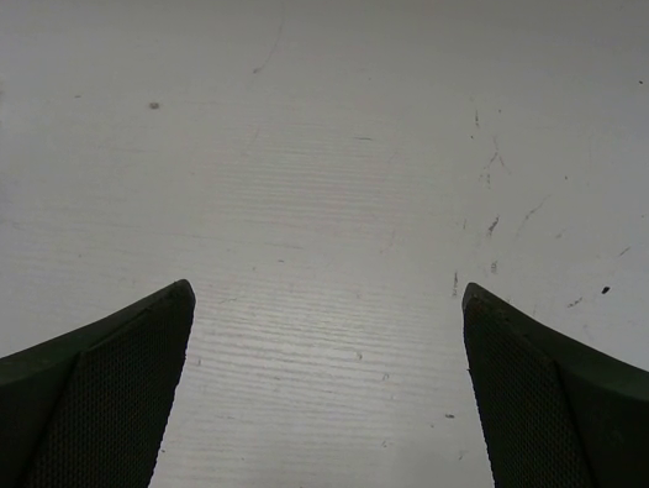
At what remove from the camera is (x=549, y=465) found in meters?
0.082

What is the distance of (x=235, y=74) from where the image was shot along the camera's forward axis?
34.1cm

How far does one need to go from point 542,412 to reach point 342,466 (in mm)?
158

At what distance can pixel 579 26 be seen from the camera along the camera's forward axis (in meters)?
0.352

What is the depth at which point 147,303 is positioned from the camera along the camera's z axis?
12.6cm

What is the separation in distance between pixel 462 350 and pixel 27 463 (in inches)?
8.08

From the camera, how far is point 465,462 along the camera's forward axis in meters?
0.220

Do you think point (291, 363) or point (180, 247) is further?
point (180, 247)

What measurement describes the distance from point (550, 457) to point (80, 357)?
87 mm

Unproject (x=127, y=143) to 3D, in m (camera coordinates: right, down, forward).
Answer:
(-0.127, -0.065, 0.316)

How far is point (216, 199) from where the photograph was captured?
293mm

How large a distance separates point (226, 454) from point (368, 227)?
0.456ft

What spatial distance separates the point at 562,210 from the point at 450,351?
113 mm

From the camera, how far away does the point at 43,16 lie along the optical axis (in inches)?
14.84

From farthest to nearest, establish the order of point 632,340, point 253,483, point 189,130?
point 189,130, point 632,340, point 253,483

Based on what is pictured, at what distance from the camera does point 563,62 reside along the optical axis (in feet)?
1.101

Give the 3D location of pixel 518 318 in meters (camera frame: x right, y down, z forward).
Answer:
(0.045, 0.017, 0.110)

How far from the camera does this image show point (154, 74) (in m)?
0.344

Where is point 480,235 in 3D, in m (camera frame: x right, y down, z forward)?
(0.090, -0.005, 0.274)

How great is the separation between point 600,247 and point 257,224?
19.8 cm

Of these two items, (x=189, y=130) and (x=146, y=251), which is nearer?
(x=146, y=251)

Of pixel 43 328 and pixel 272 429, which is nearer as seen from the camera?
pixel 272 429

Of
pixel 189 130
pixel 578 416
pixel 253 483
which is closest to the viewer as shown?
pixel 578 416
